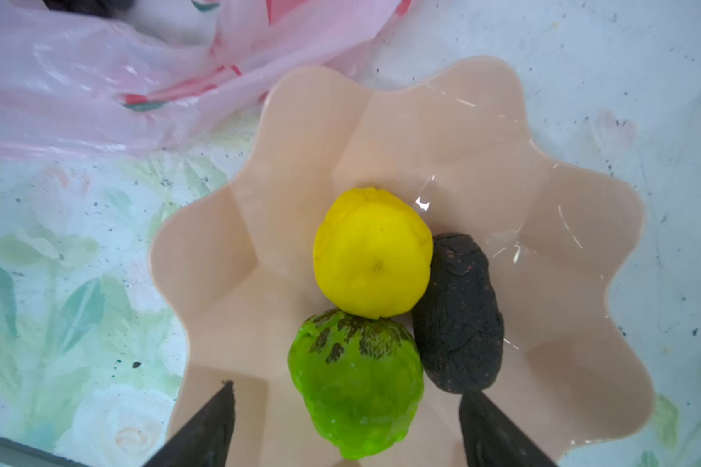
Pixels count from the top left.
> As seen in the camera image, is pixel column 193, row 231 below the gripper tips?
no
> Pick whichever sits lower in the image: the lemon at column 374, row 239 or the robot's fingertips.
the robot's fingertips
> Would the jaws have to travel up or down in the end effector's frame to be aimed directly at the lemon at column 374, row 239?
up
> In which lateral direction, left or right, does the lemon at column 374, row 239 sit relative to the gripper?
right
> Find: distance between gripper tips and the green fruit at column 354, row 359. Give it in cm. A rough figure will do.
~3 centimeters
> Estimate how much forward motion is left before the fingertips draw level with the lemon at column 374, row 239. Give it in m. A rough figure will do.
~0.05 meters
